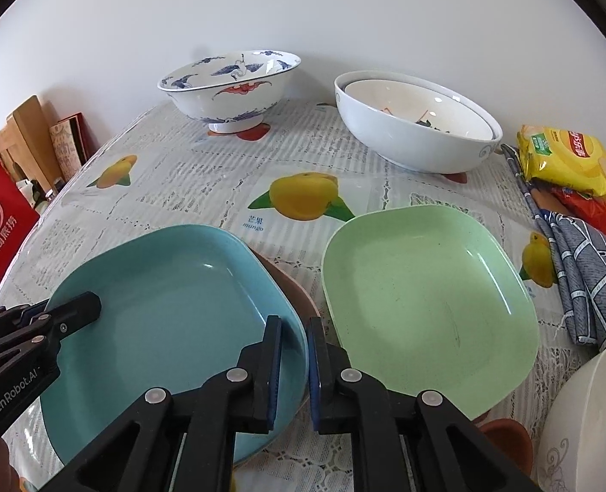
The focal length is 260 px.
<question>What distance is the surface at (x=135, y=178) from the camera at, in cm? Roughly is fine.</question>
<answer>Around 25 cm.</answer>
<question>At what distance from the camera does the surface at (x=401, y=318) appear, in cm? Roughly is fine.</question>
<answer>Around 16 cm.</answer>
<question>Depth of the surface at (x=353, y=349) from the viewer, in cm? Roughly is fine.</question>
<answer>Around 15 cm.</answer>
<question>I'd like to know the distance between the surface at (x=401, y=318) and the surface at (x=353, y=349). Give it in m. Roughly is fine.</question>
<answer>Around 0.04 m.</answer>
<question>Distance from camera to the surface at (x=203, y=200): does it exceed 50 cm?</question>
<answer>No.</answer>
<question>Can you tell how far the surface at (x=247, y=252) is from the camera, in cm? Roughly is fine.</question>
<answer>Around 15 cm.</answer>
